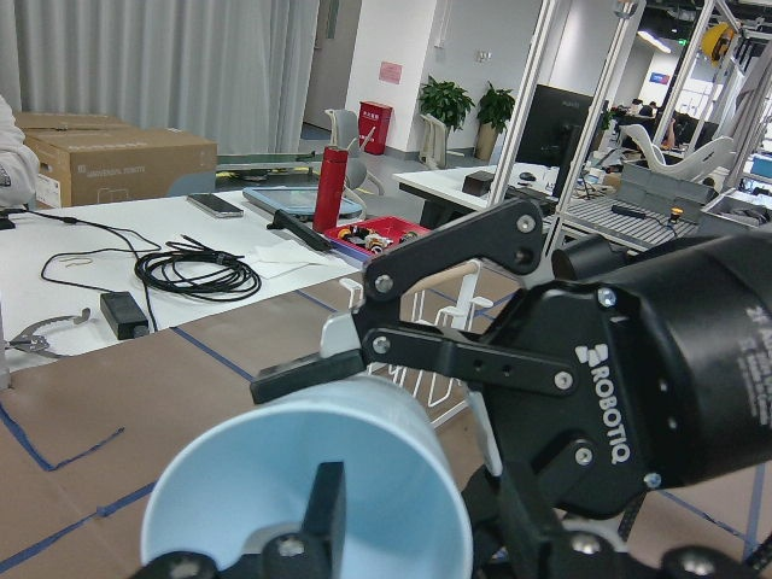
How big is the sideways gap from the hand to the white IKEA cup seen at [239, 481], and which way in centimeters? No need to be exact. Tell me briefly.
Answer: 7 cm to the left or so.
Along the gripper's forward direction, how far do the fingertips have left to the white IKEA cup seen at [239, 481] in centimeters? No need to be exact. Tell me briefly.
Answer: 4 cm forward.
